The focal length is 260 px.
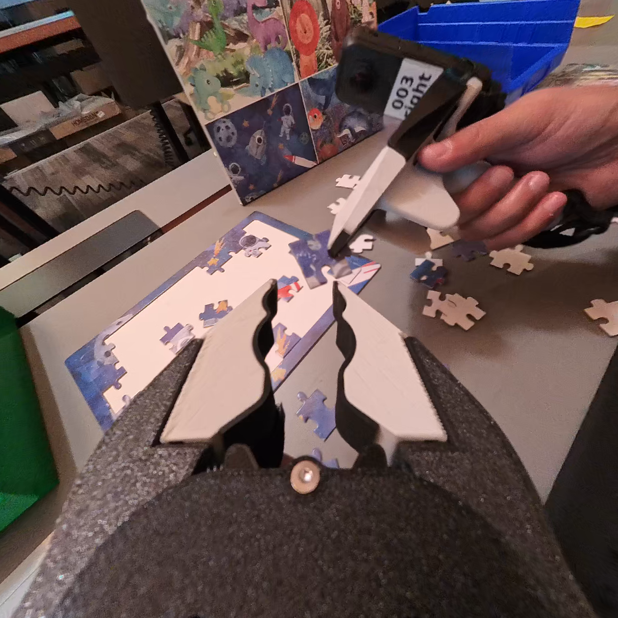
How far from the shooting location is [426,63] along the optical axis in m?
0.18

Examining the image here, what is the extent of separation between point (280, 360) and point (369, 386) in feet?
0.59

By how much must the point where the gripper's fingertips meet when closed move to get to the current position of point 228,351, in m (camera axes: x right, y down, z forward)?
(-0.027, 0.029, -0.065)

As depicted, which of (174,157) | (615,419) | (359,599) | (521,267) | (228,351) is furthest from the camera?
(174,157)

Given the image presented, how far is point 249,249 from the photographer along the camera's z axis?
13.56 inches

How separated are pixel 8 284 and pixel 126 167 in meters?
2.49

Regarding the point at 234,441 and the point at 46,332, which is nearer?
the point at 234,441

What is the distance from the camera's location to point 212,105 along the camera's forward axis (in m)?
0.32

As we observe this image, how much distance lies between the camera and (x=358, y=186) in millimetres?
150

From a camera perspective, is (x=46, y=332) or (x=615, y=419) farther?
(x=46, y=332)

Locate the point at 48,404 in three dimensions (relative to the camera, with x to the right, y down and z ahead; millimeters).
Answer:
(-263, 97, 261)

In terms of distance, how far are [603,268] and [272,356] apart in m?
0.33

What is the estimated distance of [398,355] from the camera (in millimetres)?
86

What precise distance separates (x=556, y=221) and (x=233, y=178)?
366 mm

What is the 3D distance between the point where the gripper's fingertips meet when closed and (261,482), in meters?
0.11

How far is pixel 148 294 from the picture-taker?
1.070ft

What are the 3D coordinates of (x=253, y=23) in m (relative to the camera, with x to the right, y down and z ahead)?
(-0.065, -0.337, 0.306)

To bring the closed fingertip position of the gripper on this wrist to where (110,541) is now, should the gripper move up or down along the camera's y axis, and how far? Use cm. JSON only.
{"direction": "down", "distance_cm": 5.3}

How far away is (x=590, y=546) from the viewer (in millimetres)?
137

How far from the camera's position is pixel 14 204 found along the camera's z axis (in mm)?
1018

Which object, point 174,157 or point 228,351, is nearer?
point 228,351

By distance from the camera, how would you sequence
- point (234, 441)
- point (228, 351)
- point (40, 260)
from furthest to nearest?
point (40, 260) > point (228, 351) > point (234, 441)

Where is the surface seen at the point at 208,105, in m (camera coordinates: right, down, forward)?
(-0.125, -0.251, 0.321)

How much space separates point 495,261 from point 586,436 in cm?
16.6

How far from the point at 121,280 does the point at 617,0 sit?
130.1cm

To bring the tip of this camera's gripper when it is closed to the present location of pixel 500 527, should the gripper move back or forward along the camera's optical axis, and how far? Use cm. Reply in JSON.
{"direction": "back", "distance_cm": 10.5}

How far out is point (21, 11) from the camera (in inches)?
91.22
